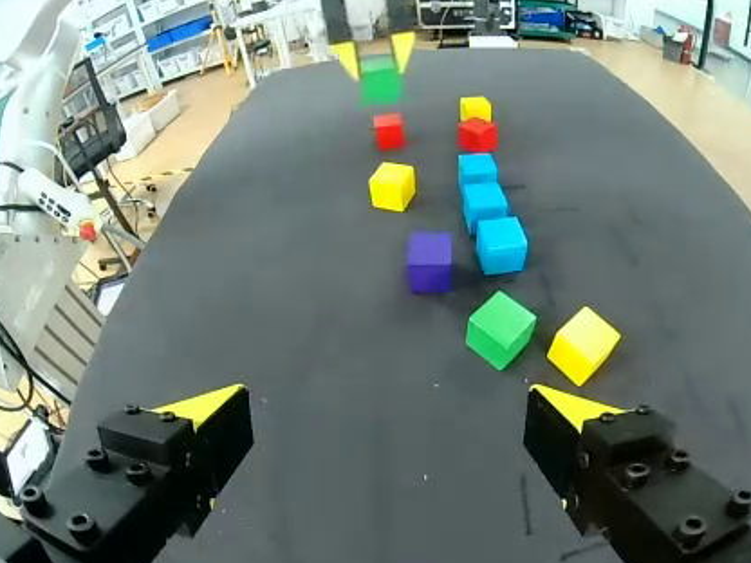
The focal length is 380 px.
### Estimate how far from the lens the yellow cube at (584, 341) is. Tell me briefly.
Depth: 7.7 inches.

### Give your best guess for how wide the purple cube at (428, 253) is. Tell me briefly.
Somewhere near 1.2 inches.

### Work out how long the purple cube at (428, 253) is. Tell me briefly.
Looks like 1.7 inches.

